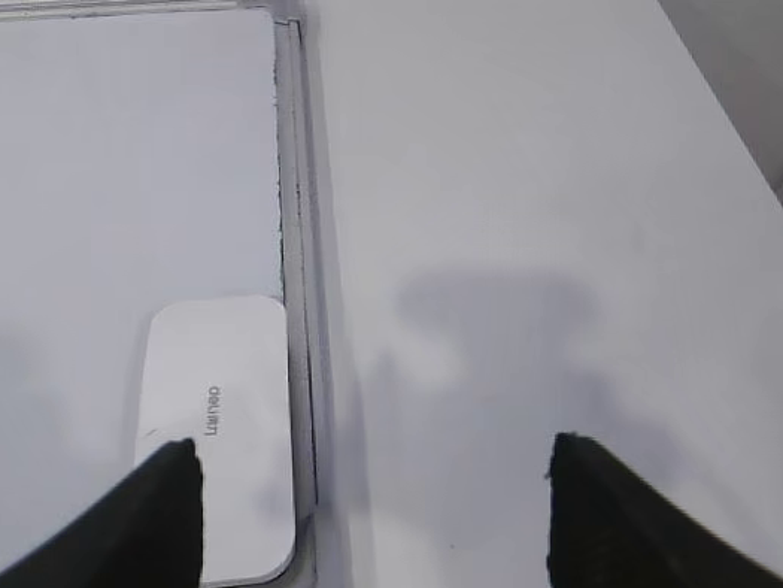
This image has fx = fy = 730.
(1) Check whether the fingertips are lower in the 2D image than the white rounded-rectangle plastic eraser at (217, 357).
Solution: Yes.
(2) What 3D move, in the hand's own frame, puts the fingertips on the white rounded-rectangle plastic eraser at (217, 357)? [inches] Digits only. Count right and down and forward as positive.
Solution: -2.5, 2.7, 7.3
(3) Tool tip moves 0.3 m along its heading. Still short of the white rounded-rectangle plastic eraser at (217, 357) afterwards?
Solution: No.
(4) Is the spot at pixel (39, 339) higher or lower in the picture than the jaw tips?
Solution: Higher.
